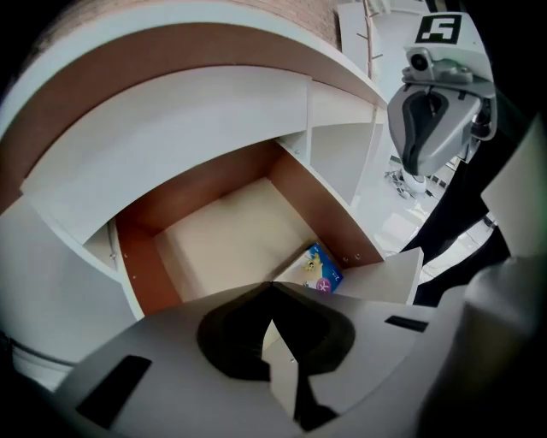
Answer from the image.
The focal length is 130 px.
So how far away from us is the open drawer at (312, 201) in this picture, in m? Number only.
0.226
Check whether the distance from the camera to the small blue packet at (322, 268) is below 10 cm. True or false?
false
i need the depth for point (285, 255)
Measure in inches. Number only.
9.3
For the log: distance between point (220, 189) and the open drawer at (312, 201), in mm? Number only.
177
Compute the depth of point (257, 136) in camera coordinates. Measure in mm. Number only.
128
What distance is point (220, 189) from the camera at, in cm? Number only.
23.9
